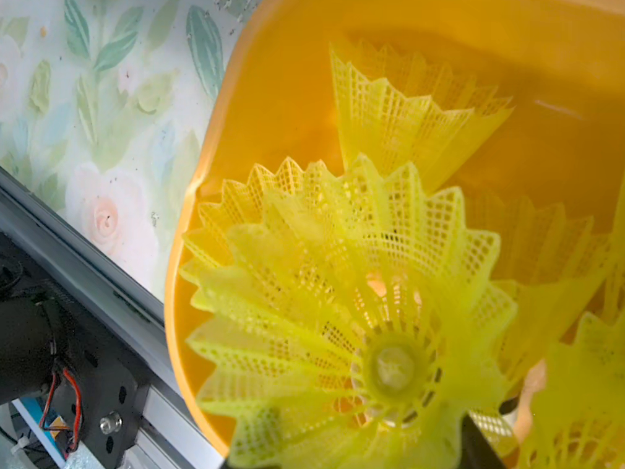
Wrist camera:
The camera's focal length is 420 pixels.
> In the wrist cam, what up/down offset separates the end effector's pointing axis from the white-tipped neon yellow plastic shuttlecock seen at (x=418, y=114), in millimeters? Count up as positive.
48
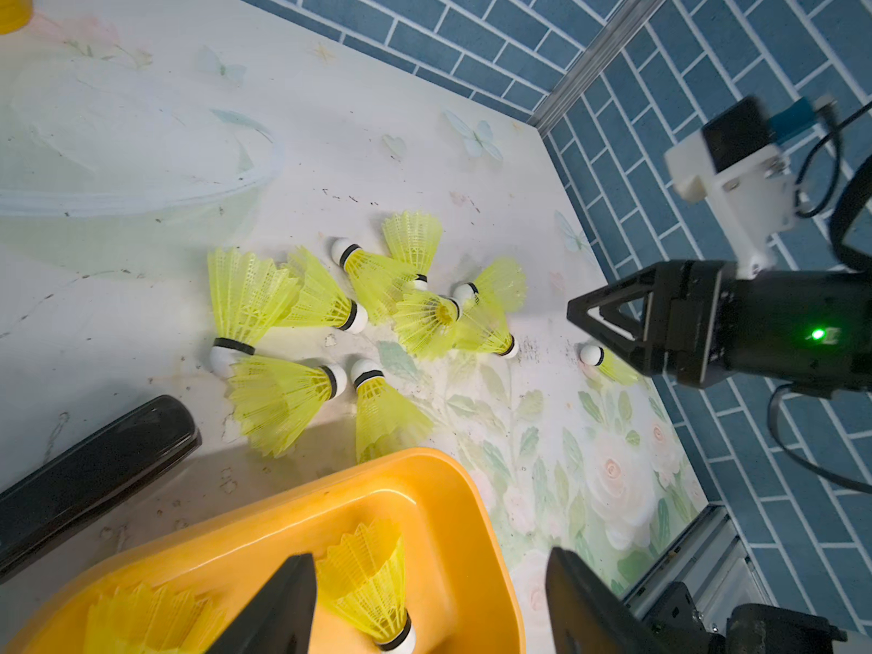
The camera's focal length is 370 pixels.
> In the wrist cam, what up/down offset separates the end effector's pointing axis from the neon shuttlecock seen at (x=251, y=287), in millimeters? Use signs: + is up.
11
